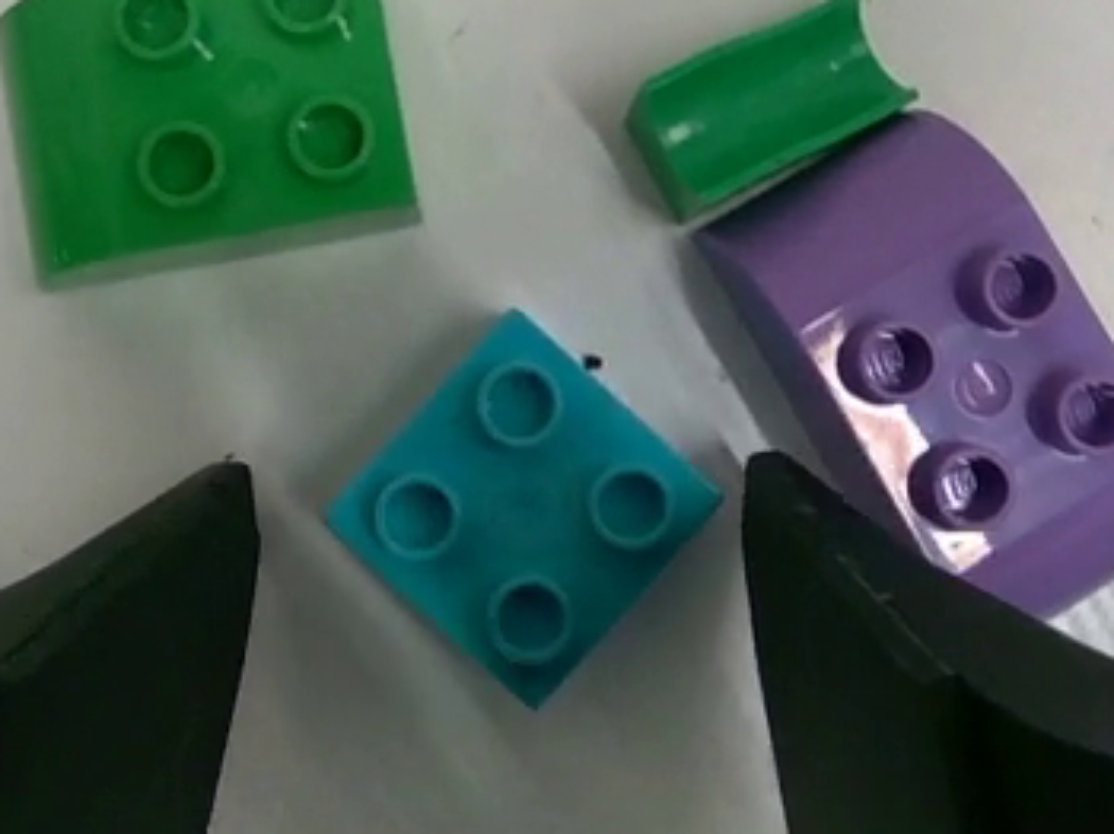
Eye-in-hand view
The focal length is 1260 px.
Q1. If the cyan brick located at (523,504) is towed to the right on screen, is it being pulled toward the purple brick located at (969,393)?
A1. Yes

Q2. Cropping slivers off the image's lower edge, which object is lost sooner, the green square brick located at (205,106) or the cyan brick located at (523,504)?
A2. The cyan brick

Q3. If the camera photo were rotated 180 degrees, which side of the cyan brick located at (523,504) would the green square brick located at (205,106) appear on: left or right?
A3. Right

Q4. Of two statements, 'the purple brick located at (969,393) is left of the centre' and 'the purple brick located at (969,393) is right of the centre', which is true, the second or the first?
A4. The second

